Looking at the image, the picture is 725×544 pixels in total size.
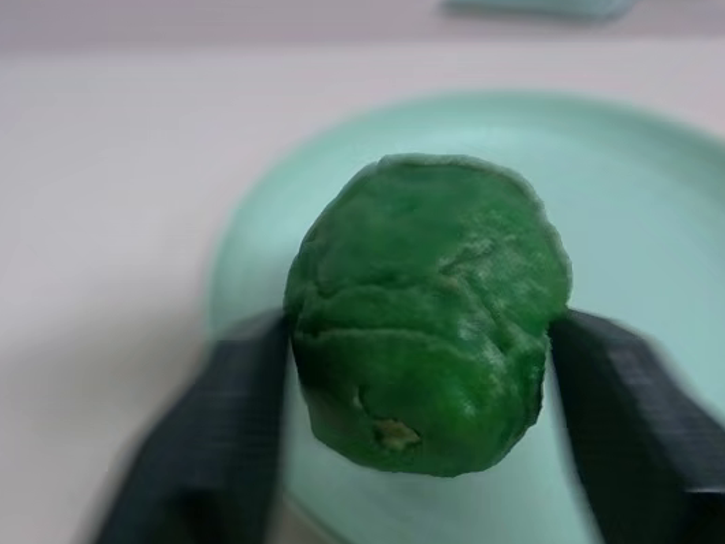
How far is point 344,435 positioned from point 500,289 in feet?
0.12

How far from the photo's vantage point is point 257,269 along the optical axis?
0.18 m

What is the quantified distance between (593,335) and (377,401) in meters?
0.04

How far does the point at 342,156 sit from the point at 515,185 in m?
0.12

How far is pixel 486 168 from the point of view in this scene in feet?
0.35

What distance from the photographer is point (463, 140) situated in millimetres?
226

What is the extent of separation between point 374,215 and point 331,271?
0.045ft

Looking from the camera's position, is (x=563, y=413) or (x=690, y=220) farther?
(x=690, y=220)

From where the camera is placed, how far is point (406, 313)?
8.3 cm

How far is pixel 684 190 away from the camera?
0.20 metres

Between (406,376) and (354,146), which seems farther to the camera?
(354,146)

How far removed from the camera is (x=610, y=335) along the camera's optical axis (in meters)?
0.08

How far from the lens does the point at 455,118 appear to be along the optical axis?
0.23 m

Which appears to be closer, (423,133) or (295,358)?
(295,358)

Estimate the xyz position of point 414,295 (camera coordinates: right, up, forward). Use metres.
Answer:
(0.008, -0.004, 0.084)

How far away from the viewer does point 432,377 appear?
80 millimetres

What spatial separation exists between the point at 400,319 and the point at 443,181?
0.03 m

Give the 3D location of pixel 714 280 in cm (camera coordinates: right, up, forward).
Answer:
(11.3, -0.3, 17.0)

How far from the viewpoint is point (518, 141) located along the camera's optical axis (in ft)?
0.74

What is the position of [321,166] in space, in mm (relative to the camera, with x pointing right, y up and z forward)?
(-16, 41, 207)
